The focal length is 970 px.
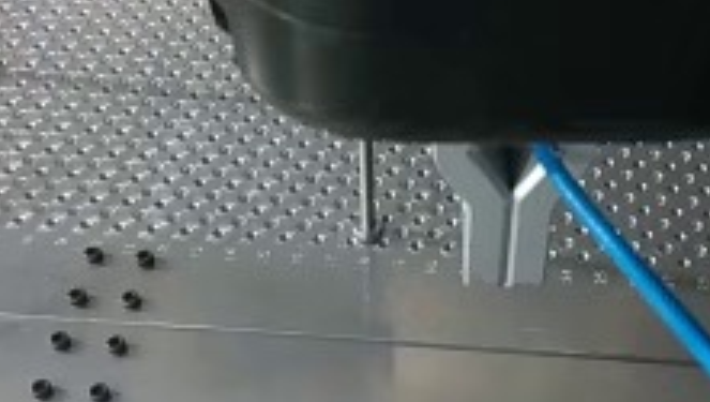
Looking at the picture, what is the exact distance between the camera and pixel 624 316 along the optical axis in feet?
1.796

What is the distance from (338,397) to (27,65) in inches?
13.84

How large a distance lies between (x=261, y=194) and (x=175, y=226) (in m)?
0.057

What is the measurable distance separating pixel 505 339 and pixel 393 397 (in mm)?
73

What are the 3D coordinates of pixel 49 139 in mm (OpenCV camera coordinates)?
(-199, -40, 657)

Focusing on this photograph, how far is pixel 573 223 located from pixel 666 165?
0.084 metres

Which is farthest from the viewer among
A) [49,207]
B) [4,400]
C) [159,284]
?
[49,207]

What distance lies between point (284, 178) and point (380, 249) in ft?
0.281

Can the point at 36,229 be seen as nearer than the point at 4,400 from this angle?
No

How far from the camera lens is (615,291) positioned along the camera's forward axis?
0.559 metres

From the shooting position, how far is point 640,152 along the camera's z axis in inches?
24.94

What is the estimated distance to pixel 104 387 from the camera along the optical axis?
0.523 meters

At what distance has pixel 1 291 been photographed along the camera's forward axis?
57.5cm

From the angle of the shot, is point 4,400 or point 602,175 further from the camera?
point 602,175

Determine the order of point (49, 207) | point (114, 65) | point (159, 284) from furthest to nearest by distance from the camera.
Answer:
point (114, 65)
point (49, 207)
point (159, 284)

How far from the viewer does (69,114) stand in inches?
26.48

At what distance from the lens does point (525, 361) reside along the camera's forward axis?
0.530 m

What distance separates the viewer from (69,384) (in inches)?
20.85

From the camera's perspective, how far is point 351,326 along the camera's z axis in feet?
1.805

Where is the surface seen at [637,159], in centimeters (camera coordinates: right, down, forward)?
(18.5, -2.7, 62.8)

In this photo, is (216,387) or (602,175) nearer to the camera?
(216,387)

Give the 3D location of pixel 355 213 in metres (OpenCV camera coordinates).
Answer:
(0.000, 0.008, 0.606)

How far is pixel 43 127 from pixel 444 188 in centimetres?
27.0
